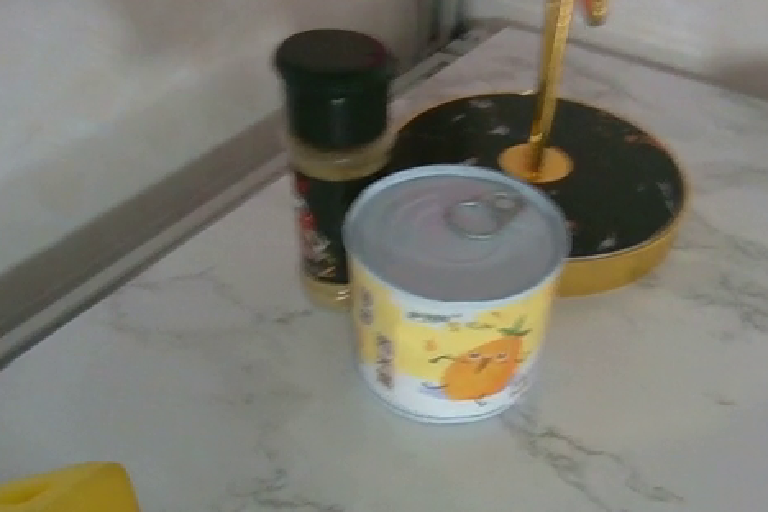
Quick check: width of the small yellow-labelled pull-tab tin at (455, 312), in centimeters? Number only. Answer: 7
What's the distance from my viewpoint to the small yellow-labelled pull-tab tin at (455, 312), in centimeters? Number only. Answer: 20
